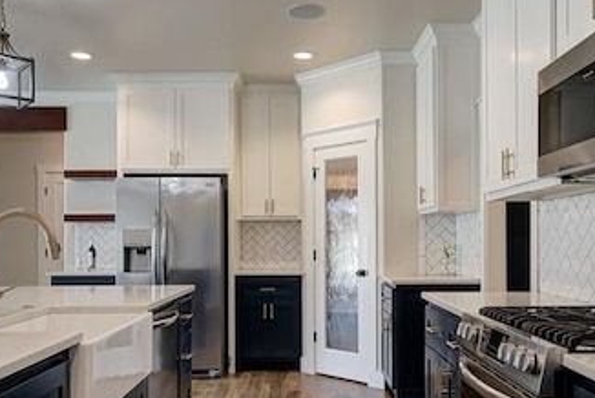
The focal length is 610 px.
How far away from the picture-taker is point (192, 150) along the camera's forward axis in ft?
18.3

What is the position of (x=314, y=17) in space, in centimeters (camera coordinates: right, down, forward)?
(12, -121, 421)

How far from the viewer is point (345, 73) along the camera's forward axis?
5250 millimetres

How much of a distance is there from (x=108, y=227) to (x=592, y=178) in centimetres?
507

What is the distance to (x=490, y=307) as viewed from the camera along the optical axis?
88.9 inches

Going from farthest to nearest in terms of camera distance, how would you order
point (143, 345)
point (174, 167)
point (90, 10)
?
point (174, 167) > point (90, 10) > point (143, 345)

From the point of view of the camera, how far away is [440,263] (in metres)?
4.81

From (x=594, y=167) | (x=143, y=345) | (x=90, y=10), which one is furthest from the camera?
(x=90, y=10)

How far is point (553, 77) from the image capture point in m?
2.12

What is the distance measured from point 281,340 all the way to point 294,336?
0.12 m

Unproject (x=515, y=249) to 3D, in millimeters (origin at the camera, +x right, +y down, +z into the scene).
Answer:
(1285, 300, 3533)

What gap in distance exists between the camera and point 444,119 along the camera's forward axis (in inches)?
173

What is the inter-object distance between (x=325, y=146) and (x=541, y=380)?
161 inches

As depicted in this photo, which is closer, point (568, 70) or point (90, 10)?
point (568, 70)

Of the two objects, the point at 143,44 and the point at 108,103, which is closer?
the point at 143,44

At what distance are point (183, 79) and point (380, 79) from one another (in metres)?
1.83

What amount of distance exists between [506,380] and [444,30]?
10.9 ft

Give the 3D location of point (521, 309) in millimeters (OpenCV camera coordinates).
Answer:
(805, 399, 2138)

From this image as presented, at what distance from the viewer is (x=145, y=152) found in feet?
18.5

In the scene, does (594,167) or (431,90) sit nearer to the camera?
(594,167)

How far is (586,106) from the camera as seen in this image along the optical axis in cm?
189

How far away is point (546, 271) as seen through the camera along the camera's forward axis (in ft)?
9.43

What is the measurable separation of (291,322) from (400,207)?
148cm
